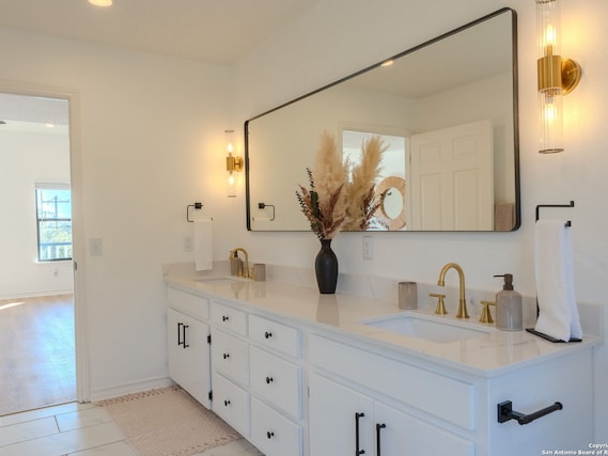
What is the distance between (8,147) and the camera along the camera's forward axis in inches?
290

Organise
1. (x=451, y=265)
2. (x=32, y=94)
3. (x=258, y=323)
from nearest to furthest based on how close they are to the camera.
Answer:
(x=451, y=265) < (x=258, y=323) < (x=32, y=94)

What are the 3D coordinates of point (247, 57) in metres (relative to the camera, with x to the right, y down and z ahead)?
(-0.44, -1.32, 3.46)

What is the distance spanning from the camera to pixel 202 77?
11.7 feet

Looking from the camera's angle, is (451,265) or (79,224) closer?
(451,265)

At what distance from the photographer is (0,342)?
186 inches

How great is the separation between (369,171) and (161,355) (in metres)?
2.18

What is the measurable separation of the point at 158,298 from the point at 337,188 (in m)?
1.84

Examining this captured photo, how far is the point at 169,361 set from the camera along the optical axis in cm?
338

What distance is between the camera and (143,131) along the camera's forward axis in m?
3.33

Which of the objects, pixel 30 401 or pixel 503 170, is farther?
pixel 30 401

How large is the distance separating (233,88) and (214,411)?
2.48m

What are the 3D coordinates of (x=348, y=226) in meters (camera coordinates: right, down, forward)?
(0.24, -0.01, 2.45)

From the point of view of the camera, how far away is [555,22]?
4.98 feet

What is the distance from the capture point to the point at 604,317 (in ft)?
4.82

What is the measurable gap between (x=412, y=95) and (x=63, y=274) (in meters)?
7.70

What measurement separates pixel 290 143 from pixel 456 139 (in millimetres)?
1343

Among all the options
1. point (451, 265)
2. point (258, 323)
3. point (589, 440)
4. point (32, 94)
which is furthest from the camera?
point (32, 94)

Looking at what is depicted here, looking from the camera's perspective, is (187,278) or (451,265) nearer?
(451,265)

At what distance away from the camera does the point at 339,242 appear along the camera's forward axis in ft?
8.52

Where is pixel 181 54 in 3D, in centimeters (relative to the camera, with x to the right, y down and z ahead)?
(-94, -133, 342)

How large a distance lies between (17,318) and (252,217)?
4.41 metres

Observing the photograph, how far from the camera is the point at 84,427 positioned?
8.88ft
